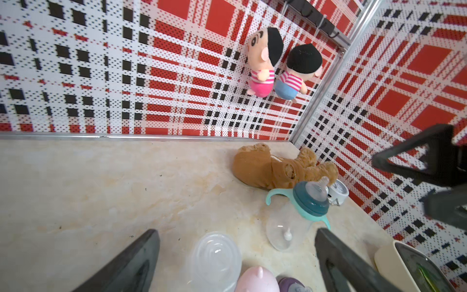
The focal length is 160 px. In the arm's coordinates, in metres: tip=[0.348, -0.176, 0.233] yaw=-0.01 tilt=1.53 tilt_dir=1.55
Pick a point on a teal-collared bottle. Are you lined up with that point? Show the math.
Teal-collared bottle: at (312, 212)
Spot straight below the gripper: below the picture
Error right in the picture ≈ 0.172 m
Error up in the picture ≈ 0.136 m
Picture right, in the arm's axes = (cos(yaw), sin(yaw)) = (cos(-0.01), sin(-0.01)) = (1.000, -0.010)
Picture up, in the arm's axes = (-sin(yaw), cos(yaw)) = (0.010, 1.000)
Move = error right * picture right + error up * picture up = 0.172 * (1.000, -0.010) + 0.136 * (0.010, 1.000) = (0.173, 0.134) m
New position = tip + move = (0.348, -0.176) + (0.173, 0.134) = (0.521, -0.042) m
Distance to move = sqrt(0.173^2 + 0.134^2) = 0.219 m
Lined up (within 0.02 m)? 0.219 >= 0.02, so no
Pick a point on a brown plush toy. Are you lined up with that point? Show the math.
Brown plush toy: at (268, 171)
Spot straight below the gripper: below the picture
Error right in the picture ≈ 0.142 m
Error up in the picture ≈ 0.291 m
Picture right, in the arm's axes = (cos(yaw), sin(yaw)) = (cos(-0.01), sin(-0.01)) = (1.000, -0.010)
Picture up, in the arm's axes = (-sin(yaw), cos(yaw)) = (0.010, 1.000)
Move = error right * picture right + error up * picture up = 0.142 * (1.000, -0.010) + 0.291 * (0.010, 1.000) = (0.145, 0.290) m
New position = tip + move = (0.348, -0.176) + (0.145, 0.290) = (0.493, 0.114) m
Distance to move = sqrt(0.145^2 + 0.290^2) = 0.324 m
Lined up (within 0.02 m)? 0.324 >= 0.02, so no
